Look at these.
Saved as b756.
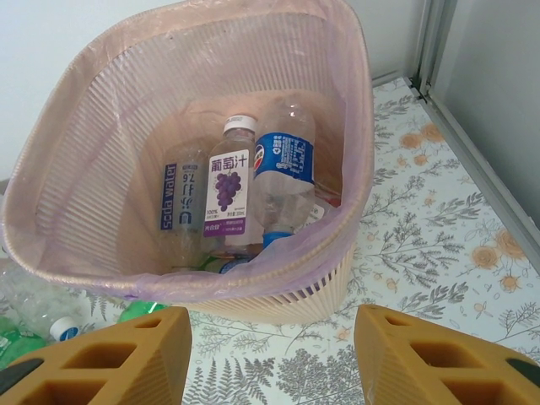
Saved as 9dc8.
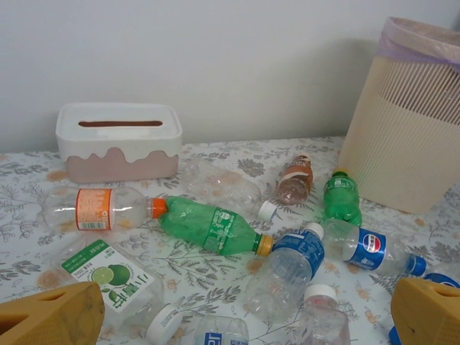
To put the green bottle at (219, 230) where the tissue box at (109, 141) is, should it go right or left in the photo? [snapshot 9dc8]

Left.

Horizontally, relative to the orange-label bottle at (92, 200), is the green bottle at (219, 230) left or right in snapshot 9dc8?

Right.

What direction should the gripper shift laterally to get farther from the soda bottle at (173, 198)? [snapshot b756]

Right.

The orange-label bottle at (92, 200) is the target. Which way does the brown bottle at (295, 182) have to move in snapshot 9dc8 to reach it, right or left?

Left.

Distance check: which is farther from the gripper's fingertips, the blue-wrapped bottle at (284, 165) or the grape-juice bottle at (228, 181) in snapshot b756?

The grape-juice bottle.

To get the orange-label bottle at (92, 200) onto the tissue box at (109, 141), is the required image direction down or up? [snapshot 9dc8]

Up.

